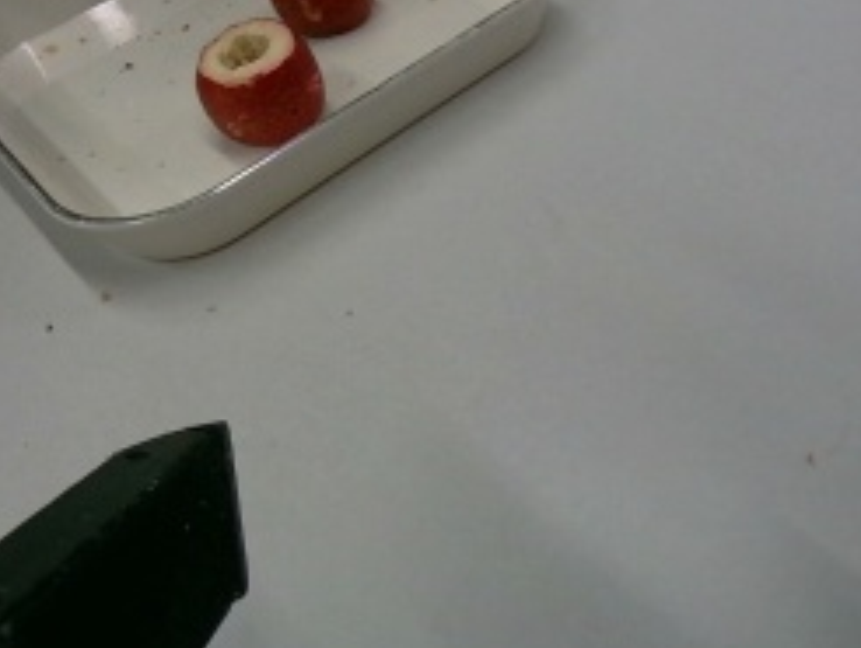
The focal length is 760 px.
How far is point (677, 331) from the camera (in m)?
0.15
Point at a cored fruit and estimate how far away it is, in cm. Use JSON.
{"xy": [257, 82], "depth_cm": 18.0}
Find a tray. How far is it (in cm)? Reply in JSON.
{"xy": [57, 50], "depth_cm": 23.7}
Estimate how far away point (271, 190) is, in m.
0.17
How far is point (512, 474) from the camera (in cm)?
13.7
